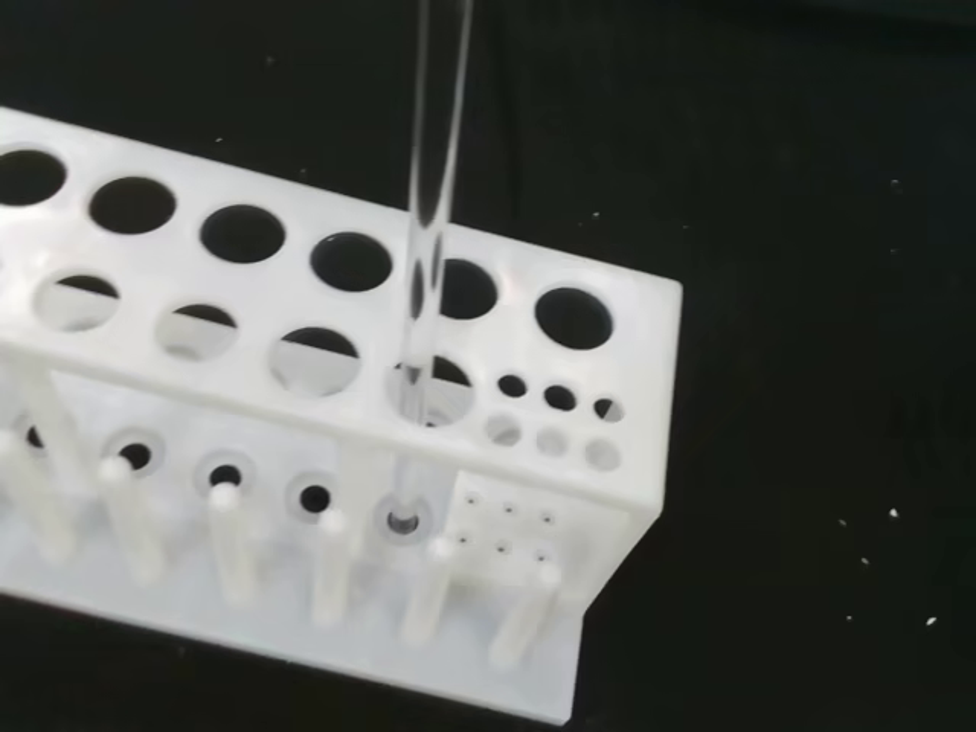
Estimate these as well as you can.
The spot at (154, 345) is nine centimetres above the table.
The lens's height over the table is twenty-eight centimetres.
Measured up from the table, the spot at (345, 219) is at nine centimetres.
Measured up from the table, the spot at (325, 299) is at nine centimetres.
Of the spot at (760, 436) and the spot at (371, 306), the spot at (760, 436) is lower.
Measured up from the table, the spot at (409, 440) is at nine centimetres.
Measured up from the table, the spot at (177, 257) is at nine centimetres.
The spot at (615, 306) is nine centimetres above the table.
